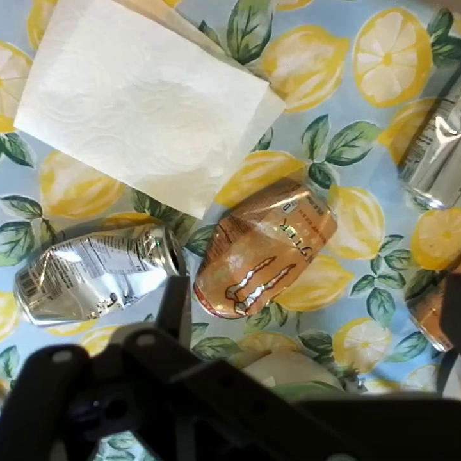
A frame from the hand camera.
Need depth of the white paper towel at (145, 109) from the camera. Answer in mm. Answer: Roughly 405 mm.
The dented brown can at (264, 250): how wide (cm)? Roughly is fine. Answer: Roughly 9 cm.
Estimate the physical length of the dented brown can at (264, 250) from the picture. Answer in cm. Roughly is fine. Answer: Roughly 14 cm.
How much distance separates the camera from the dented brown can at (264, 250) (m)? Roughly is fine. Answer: Roughly 0.42 m.
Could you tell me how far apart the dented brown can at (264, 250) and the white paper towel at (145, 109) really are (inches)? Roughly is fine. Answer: Roughly 6 in.
